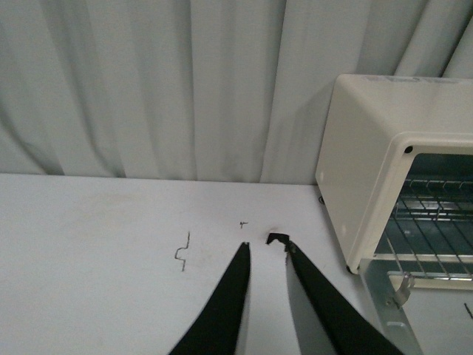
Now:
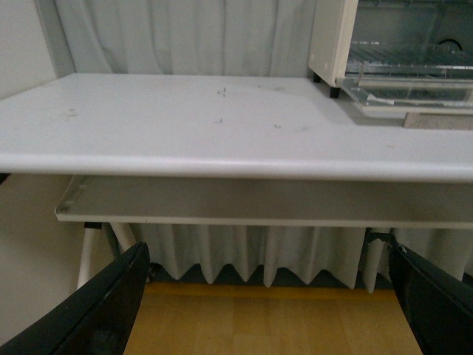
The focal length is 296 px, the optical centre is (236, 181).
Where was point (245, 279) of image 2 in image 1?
hidden
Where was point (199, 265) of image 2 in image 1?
hidden
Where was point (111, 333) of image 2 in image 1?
on the gripper
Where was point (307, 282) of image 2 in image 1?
hidden
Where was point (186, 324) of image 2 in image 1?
hidden
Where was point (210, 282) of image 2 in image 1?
hidden
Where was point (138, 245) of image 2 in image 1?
on the gripper
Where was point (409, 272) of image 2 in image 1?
on the gripper
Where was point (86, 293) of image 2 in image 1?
on the gripper
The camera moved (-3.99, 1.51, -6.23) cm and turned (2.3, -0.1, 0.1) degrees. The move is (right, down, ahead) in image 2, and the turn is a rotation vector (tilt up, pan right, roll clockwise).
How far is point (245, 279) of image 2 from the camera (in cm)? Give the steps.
Match in image 1: hidden, so can't triangulate
Depth ~ 94.0 cm
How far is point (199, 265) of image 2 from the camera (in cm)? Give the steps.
Match in image 1: hidden, so can't triangulate
Depth ~ 98.6 cm
